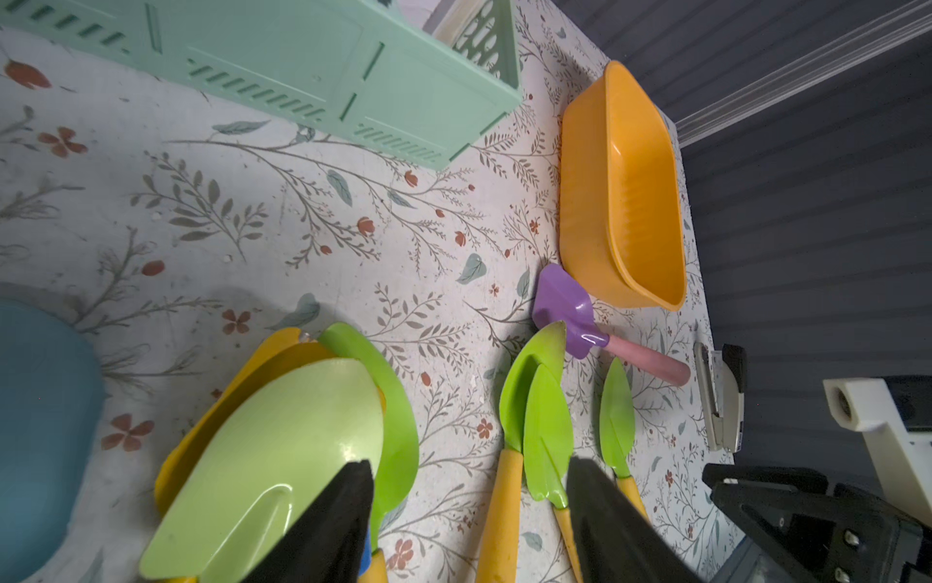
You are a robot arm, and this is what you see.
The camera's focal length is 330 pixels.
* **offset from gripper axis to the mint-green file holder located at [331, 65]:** left: 2.5 inches, up: 4.2 inches
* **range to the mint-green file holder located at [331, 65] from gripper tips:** 6.8 inches
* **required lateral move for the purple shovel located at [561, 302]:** right
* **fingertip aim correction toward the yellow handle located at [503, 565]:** right: 0.9 inches, down: 5.6 inches
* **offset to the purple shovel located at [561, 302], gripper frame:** right: 3.6 inches, down: 2.4 inches, forward: 8.3 inches
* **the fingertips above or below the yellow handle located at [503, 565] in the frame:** above
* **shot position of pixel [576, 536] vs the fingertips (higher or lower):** lower
